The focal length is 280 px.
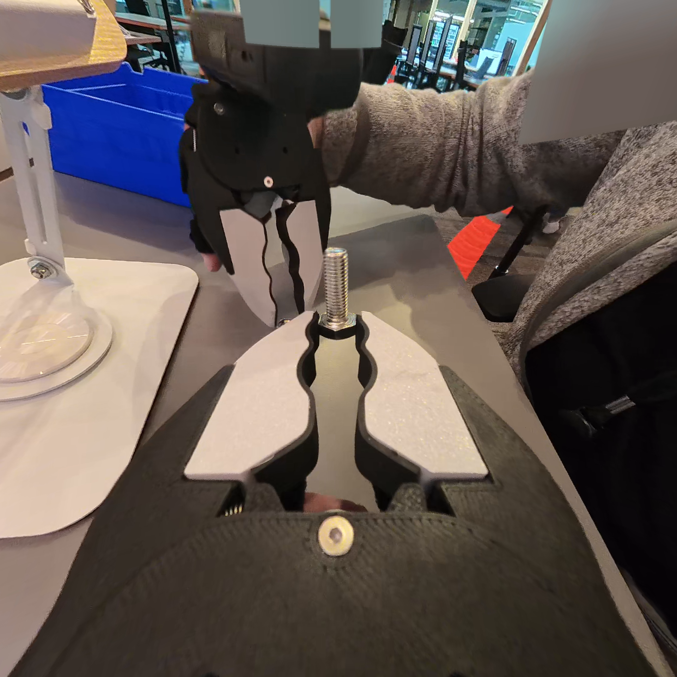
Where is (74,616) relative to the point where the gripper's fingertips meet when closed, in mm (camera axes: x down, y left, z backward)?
(53, 40, 99)

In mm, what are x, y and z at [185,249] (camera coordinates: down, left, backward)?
(-98, 168, -312)

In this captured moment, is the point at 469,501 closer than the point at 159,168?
Yes

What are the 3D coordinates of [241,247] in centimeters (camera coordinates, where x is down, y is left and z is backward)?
(-6.1, 6.6, -19.2)

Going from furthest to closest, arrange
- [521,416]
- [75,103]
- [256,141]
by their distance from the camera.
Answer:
[75,103] > [521,416] > [256,141]

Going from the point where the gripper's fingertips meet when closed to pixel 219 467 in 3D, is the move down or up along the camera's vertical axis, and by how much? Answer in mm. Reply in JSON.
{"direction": "down", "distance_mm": 39}

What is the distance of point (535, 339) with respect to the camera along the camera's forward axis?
0.258 metres

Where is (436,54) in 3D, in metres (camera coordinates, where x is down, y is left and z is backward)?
(-3.996, -1.378, -4.001)

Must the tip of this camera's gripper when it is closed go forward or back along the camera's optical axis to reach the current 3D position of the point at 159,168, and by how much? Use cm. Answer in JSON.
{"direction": "forward", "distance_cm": 19.5}

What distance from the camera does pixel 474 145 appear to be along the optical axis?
0.314m

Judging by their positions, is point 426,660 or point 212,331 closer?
point 426,660

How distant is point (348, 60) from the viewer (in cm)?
10.6

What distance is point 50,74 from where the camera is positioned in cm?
14.3

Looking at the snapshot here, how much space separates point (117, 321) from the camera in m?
0.230

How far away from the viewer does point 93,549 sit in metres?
0.051

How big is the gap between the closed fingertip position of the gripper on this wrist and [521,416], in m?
0.182

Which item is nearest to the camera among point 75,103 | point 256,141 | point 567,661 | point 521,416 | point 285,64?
point 567,661

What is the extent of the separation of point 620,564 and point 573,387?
11.9 centimetres

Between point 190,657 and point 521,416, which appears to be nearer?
point 190,657

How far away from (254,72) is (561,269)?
0.893ft

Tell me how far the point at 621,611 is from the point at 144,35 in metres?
4.280

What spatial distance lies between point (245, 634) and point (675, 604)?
0.275m

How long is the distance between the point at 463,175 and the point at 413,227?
10.1 cm

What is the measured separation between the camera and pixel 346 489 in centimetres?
17.2

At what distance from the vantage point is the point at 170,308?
247mm

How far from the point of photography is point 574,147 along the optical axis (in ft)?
0.893

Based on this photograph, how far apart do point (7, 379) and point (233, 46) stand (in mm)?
227
